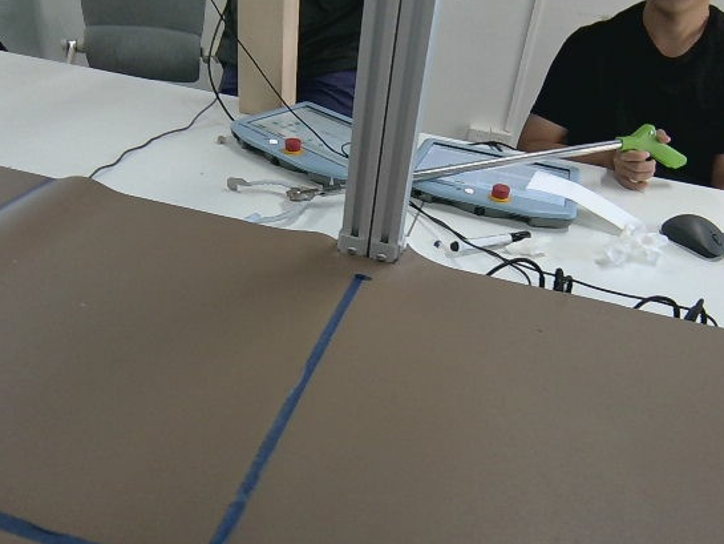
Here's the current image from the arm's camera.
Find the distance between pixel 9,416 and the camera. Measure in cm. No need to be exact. 43
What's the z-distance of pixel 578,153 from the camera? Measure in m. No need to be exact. 1.12
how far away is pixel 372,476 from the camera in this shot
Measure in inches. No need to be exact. 16
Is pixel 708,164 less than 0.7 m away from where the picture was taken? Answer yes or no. No
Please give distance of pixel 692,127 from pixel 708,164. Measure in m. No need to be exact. 0.09
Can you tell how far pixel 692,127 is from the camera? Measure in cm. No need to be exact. 126
